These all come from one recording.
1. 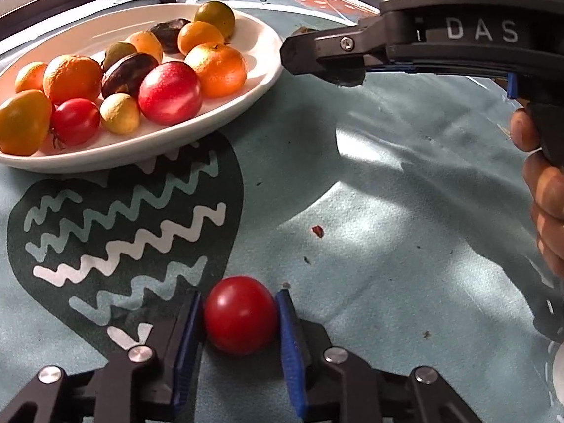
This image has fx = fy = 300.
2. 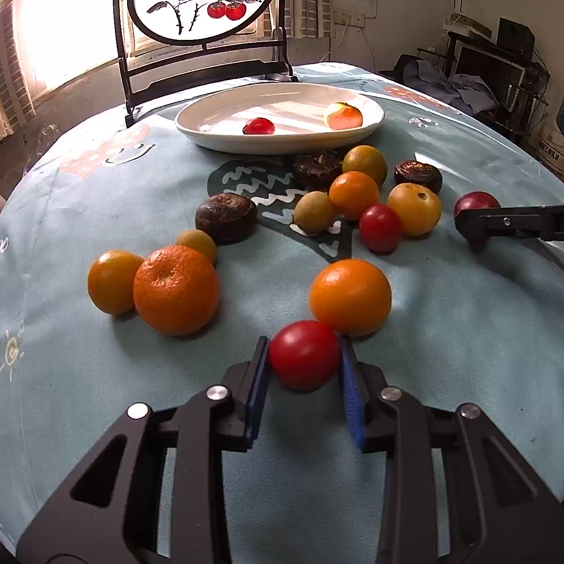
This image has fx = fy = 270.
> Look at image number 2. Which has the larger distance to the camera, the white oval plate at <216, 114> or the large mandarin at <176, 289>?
the white oval plate
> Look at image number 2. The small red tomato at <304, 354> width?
0.030 m
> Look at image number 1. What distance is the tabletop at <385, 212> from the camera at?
0.156 m
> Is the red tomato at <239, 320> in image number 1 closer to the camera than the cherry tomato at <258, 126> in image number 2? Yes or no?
yes
